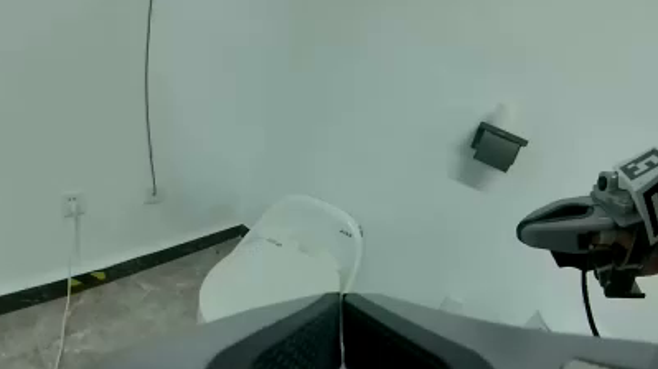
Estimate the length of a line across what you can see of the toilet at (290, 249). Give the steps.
Real size ≈ 51.2 cm
Edge pixels: (213, 266), (361, 234)
Size in pixels = √((361 − 213)² + (266 − 234)²) = 151 px
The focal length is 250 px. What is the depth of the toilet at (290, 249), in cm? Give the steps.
Distance = focal length × real size / size in pixels = 250 × 51.2 / 151 = 84.8 cm
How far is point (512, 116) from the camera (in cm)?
83.3
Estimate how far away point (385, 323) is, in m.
0.07
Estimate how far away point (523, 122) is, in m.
0.82
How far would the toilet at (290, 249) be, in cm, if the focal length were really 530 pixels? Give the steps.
Distance = focal length × real size / size in pixels = 530 × 51.2 / 151 = 179.7 cm
